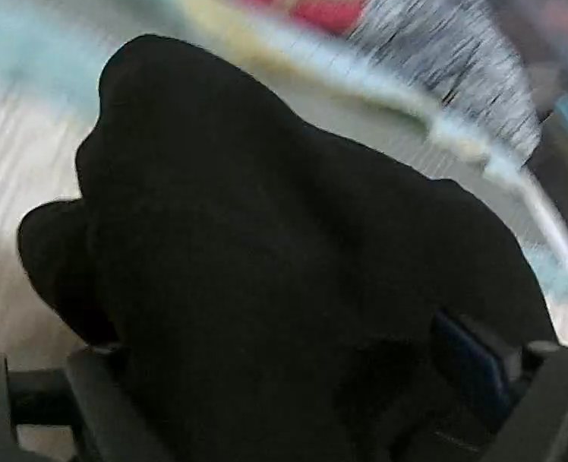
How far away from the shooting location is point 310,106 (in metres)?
0.560

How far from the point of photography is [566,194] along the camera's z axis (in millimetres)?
998

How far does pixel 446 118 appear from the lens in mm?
844

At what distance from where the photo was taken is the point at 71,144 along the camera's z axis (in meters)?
0.325

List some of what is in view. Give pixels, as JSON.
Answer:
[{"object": "black pants", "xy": [269, 242]}]

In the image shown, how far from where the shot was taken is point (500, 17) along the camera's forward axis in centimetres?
120.0

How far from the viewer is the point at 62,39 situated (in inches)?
14.55

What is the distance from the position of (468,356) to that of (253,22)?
1.662 feet

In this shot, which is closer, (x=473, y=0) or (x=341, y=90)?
(x=341, y=90)

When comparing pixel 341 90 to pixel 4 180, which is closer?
pixel 4 180

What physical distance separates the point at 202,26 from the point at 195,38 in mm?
14

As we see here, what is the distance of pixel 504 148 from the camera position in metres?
0.912

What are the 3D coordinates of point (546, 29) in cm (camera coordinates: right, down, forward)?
(58.6, -44.8, 111.9)

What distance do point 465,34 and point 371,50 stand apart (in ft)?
0.688

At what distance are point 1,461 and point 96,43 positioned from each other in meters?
0.384

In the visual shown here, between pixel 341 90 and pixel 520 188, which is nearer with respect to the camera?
pixel 341 90

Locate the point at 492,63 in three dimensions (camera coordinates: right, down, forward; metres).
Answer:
(0.349, -0.279, 0.880)

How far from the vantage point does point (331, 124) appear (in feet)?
1.865
